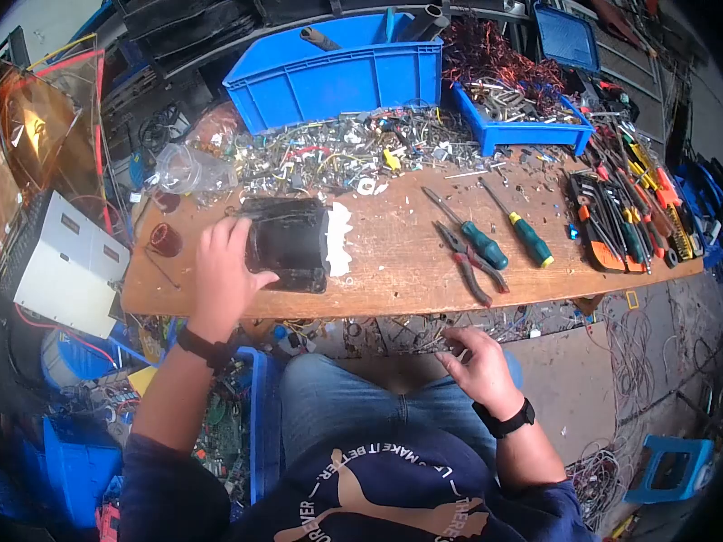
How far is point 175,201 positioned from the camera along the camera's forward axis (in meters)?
0.555

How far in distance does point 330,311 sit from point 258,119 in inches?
18.85

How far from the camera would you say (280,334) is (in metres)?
1.102

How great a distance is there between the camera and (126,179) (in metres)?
1.232

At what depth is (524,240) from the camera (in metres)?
0.401

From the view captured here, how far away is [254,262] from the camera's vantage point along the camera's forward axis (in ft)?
1.192

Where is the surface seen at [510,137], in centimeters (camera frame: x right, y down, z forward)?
(29.7, -25.9, 44.0)

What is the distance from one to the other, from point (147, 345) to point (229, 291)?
84.3cm

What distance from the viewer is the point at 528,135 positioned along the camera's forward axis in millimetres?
441

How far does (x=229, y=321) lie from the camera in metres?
0.302

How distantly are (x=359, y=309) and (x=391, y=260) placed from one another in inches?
3.60

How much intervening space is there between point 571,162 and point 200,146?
2.957 feet

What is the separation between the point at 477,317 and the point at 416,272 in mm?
768

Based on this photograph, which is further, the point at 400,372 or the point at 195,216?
the point at 400,372

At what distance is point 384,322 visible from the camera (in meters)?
1.103

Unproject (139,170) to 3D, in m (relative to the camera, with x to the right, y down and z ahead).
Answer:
(-1.365, -0.629, 1.220)

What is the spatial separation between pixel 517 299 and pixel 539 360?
778 mm

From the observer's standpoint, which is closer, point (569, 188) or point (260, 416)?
point (569, 188)

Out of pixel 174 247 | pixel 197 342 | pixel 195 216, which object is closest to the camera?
pixel 197 342

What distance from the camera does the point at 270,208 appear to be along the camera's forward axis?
0.364 m

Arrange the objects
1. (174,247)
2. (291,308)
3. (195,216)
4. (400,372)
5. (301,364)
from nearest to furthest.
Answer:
1. (291,308)
2. (174,247)
3. (195,216)
4. (301,364)
5. (400,372)

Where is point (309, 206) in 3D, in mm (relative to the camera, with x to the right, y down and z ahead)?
(-69, -86, 359)

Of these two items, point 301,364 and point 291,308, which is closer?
point 291,308
